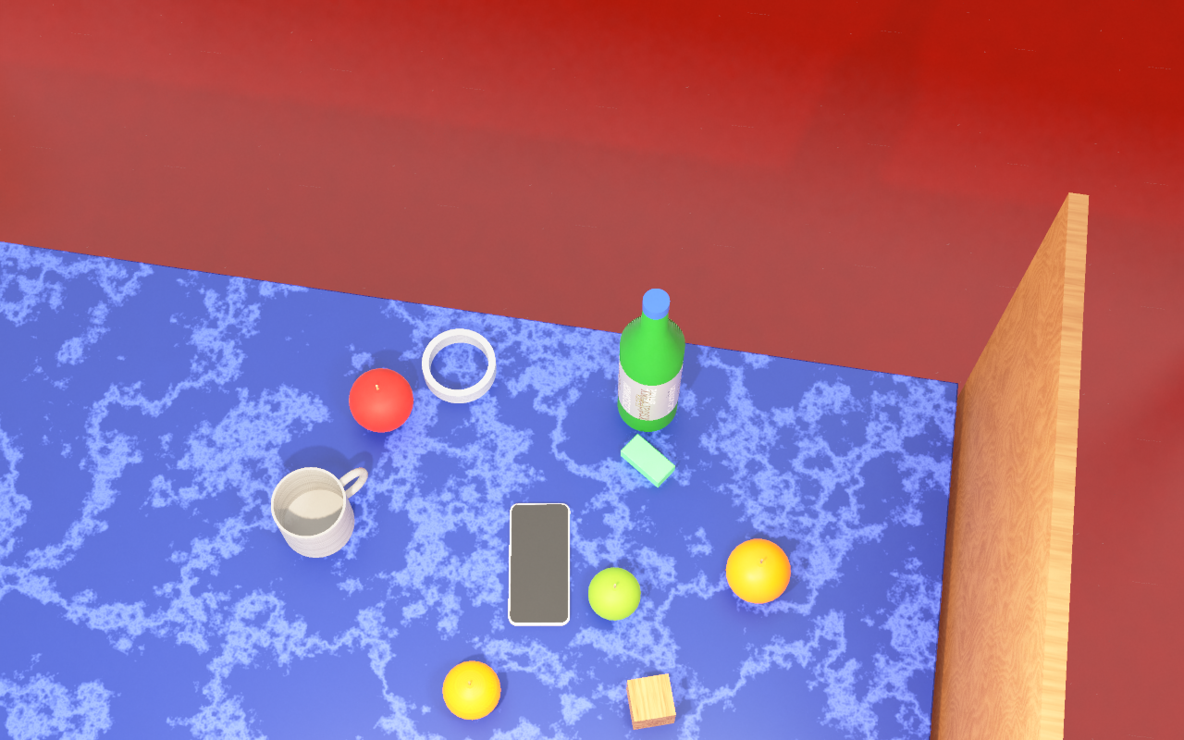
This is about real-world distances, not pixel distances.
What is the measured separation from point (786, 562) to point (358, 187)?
4.737ft

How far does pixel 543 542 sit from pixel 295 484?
30.9 cm

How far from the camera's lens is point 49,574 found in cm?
197.8

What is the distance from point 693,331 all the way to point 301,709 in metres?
1.255

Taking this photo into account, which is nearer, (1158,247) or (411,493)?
(411,493)

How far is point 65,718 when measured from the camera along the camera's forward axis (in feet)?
6.264

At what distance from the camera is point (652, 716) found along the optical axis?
1.863m

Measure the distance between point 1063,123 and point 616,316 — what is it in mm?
952

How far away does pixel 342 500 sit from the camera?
2011 mm

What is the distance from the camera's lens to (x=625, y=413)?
2.028 m

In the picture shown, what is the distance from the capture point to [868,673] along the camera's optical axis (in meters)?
1.931

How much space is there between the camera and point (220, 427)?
2054 mm

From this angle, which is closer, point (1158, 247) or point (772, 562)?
point (772, 562)

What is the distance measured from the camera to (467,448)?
6.704 ft

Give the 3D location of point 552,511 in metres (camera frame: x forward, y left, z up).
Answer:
(2.002, 0.048, -0.173)

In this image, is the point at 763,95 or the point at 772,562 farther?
the point at 763,95

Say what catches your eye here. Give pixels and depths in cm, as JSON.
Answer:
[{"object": "bottle", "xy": [650, 365], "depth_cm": 187.3}, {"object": "block", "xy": [647, 461], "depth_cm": 201.6}]

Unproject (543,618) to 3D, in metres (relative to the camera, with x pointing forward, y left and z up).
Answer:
(1.949, 0.058, -0.297)
